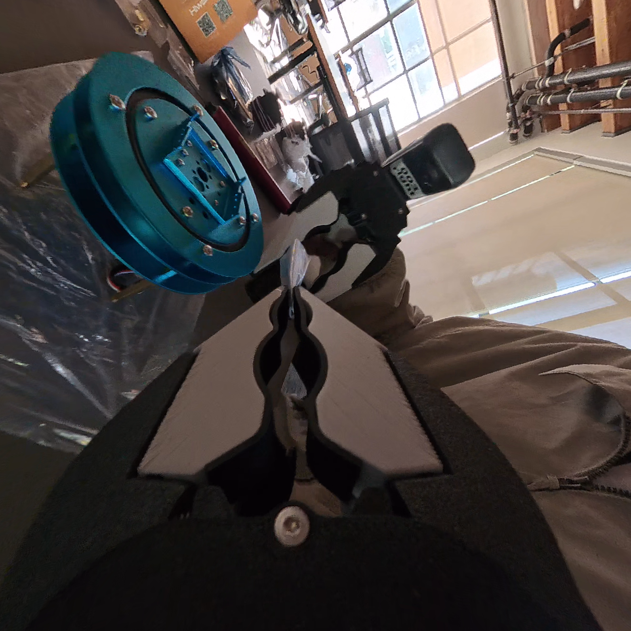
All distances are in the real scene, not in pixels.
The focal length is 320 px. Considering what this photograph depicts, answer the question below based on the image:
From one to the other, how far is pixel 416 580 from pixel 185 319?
221mm

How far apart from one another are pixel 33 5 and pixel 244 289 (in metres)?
0.24

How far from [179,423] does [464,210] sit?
4.83m

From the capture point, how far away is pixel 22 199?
0.15m

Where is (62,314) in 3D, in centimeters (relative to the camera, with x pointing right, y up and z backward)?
(-12.9, 0.0, -15.5)

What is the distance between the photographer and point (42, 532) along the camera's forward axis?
51 mm

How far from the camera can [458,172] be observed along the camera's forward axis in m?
0.24

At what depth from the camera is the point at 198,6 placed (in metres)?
0.34

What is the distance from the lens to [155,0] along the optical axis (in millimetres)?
335

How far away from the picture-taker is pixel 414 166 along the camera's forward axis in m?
0.27

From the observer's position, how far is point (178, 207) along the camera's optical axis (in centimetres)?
15.0

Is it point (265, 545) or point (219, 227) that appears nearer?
point (265, 545)

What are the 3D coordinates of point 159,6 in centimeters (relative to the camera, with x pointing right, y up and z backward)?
(-16.7, 32.9, -33.6)

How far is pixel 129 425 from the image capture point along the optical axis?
0.07 meters

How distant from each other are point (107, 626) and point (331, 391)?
57 mm

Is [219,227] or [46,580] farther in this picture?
[219,227]

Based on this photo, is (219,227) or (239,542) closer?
(239,542)

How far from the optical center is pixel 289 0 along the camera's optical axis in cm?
331.2

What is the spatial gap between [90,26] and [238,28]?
0.579 ft

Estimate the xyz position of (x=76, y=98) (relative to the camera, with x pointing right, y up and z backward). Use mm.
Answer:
(-99, 90, -128)

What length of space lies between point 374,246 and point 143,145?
212mm
